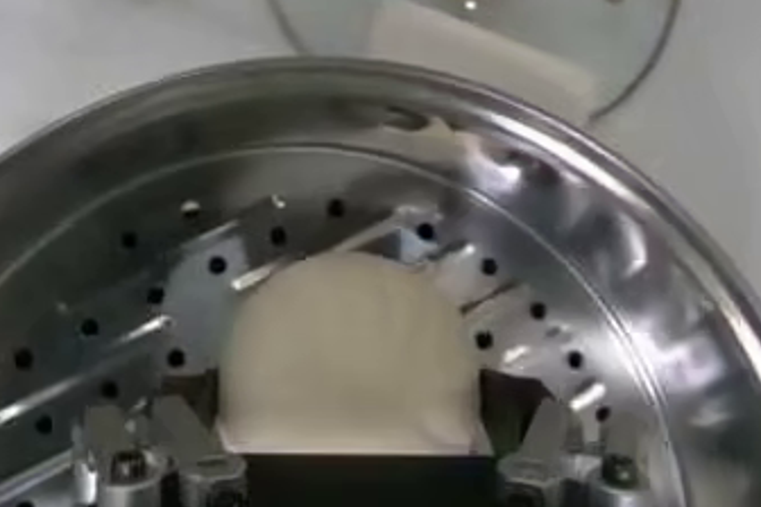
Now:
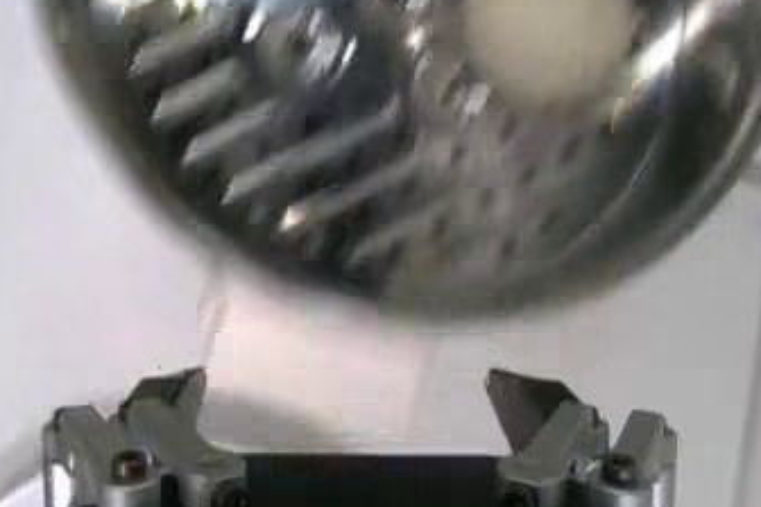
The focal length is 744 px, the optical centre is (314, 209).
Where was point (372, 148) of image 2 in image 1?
out of view
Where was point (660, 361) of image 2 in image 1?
out of view
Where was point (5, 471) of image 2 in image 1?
out of view
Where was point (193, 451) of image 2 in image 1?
on the gripper
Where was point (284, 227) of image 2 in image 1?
out of view
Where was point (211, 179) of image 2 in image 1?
out of view
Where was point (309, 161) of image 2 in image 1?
out of view
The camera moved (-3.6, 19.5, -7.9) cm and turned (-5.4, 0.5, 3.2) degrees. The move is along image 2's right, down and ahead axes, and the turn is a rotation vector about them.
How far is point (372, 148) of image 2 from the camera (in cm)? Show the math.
Same point in image 1: out of view, so can't triangulate
Estimated depth ~ 34.0 cm
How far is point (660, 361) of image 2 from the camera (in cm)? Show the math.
Same point in image 1: out of view, so can't triangulate
Estimated depth ~ 49.1 cm
